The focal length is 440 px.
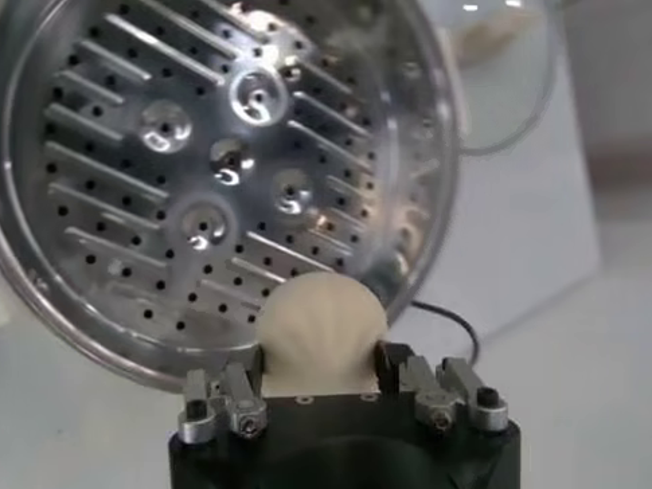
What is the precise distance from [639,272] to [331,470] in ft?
2.437

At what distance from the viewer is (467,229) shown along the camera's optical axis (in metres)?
0.617

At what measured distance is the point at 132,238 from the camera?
0.973 feet

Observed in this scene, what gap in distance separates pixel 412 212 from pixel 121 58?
0.748ft

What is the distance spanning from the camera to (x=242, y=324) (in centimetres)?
33.4

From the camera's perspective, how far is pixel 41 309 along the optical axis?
0.730ft

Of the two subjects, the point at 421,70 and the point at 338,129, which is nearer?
the point at 421,70

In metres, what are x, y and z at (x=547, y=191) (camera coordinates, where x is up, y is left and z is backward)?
(0.078, -0.324, -0.670)

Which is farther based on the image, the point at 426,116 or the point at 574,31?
the point at 574,31

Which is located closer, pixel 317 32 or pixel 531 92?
pixel 317 32

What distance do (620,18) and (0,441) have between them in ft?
3.672

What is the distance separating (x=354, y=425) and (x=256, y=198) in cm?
21.4

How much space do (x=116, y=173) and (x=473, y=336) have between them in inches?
20.68

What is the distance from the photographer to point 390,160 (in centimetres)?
36.9

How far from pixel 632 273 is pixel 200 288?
67.5cm

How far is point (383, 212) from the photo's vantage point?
0.367m

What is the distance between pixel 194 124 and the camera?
1.001 ft

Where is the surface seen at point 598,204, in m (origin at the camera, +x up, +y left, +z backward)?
(0.082, -0.567, -0.956)

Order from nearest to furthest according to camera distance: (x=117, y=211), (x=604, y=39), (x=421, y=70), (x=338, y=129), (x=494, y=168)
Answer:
(x=117, y=211)
(x=421, y=70)
(x=338, y=129)
(x=494, y=168)
(x=604, y=39)

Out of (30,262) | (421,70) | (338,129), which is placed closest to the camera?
(30,262)

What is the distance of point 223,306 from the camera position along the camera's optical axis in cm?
32.6

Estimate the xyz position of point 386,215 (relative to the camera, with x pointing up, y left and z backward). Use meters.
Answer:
(0.023, -0.048, -0.364)

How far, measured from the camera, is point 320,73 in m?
0.343
